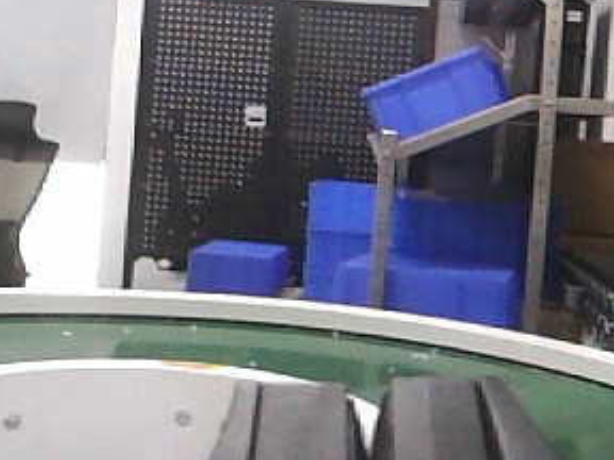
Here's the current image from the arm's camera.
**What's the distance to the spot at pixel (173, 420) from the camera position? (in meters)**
About 1.28 metres

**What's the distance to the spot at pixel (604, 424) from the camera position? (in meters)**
About 1.29 metres

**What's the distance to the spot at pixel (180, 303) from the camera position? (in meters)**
About 1.77 metres

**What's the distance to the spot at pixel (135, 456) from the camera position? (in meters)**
About 1.27 metres

